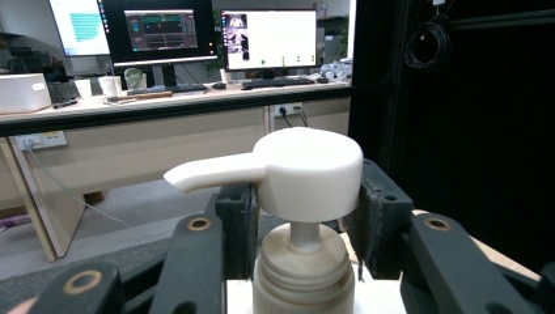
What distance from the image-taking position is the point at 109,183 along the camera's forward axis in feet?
4.604

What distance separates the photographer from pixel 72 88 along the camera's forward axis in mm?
1518

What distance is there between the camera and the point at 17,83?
1167mm

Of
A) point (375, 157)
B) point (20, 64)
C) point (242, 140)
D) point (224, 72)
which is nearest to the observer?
point (375, 157)

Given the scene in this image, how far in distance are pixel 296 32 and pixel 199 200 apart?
124.5cm

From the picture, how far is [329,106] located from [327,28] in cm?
341.7

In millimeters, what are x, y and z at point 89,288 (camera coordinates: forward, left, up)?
(52, 35, -24)

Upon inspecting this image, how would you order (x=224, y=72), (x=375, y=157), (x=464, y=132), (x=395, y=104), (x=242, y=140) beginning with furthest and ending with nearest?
(x=224, y=72) > (x=242, y=140) > (x=375, y=157) > (x=395, y=104) > (x=464, y=132)

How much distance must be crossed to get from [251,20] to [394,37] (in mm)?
845

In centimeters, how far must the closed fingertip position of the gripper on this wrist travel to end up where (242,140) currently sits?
151.0

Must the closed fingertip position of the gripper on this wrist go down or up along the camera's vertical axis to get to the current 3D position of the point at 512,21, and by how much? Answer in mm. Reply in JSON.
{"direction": "up", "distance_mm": 436}

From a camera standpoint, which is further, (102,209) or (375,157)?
(102,209)

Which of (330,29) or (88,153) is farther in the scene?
(330,29)

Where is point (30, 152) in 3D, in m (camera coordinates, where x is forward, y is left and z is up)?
(1.227, 1.075, 0.021)

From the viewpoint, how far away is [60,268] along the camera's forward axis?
134.9cm

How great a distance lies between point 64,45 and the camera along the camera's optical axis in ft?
11.604

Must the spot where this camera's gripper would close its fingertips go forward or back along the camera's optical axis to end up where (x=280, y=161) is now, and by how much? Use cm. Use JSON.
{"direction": "back", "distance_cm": 3.3}

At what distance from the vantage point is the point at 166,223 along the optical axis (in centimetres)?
166.6

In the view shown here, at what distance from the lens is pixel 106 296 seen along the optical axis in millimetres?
51

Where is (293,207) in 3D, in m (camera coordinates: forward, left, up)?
(0.082, -0.005, -0.014)

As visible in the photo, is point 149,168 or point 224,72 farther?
point 224,72

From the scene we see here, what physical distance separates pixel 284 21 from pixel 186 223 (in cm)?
183.0

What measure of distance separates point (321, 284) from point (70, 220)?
1.883m

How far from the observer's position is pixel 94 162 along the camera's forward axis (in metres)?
1.344

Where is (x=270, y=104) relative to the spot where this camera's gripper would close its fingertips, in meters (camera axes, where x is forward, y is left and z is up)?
(0.960, 0.037, 0.209)

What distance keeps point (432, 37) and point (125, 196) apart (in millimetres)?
2012

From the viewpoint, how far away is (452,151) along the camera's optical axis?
3.786 feet
